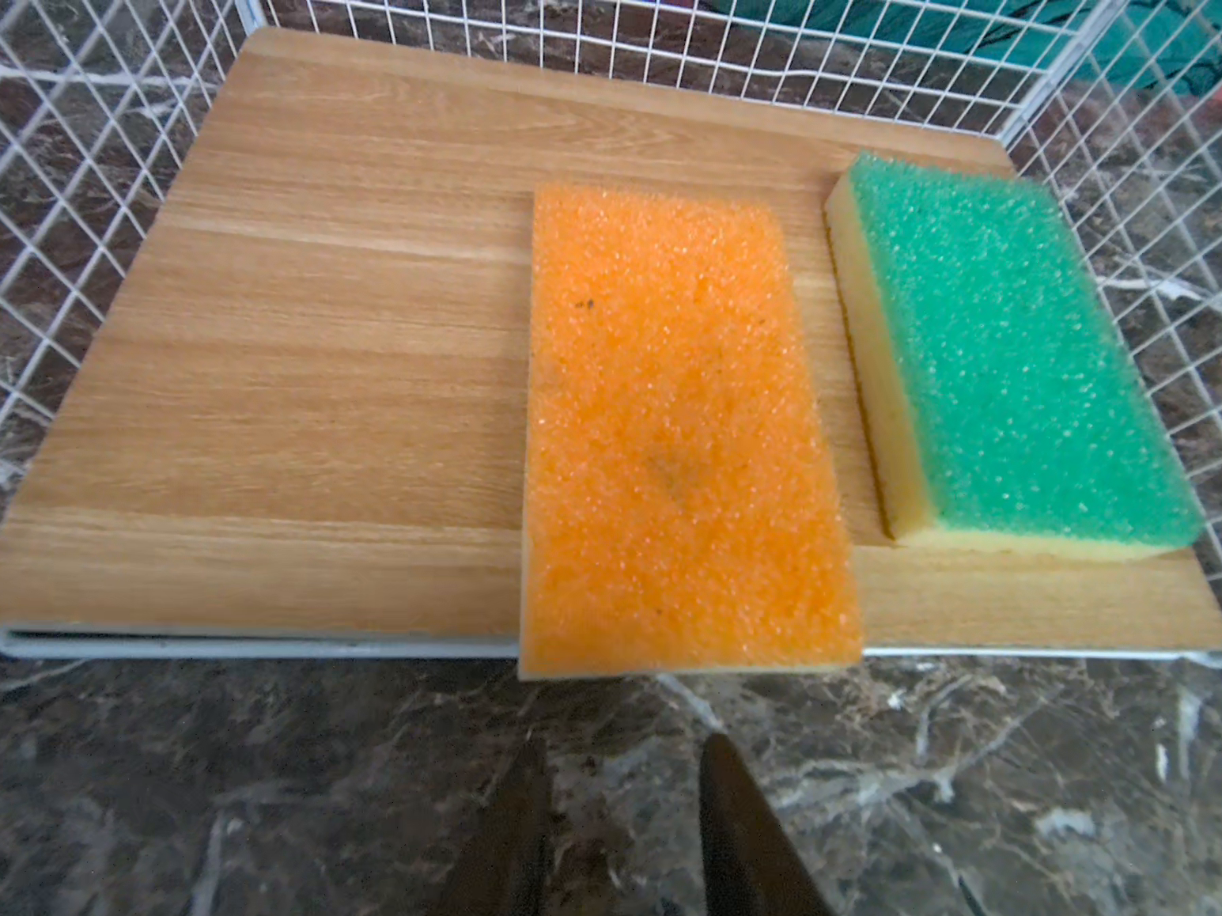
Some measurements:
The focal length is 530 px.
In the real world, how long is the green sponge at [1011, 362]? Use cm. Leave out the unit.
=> 11.7
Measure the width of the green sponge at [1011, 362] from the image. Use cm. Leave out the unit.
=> 7.4
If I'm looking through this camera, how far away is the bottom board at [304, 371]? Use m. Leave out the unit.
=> 0.134
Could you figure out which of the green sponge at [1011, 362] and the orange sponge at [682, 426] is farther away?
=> green sponge
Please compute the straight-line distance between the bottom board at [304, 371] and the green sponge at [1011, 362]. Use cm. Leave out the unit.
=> 18.4
